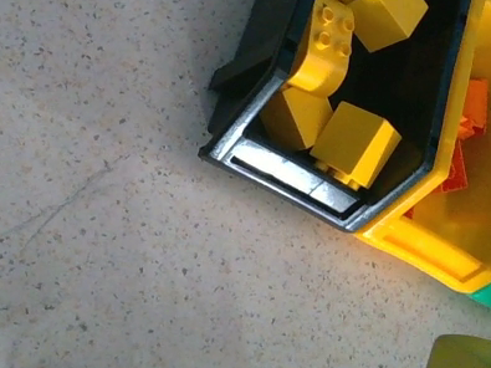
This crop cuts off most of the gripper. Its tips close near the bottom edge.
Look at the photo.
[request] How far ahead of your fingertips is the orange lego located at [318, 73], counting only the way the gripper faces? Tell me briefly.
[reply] Roughly 8.6 inches.
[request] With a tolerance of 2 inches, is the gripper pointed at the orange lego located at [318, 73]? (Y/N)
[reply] N
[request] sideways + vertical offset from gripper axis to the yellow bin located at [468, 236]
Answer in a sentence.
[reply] You'd move 8.4 inches right and 5.2 inches down.
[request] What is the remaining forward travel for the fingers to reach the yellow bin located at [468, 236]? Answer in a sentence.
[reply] It's 9.5 inches.
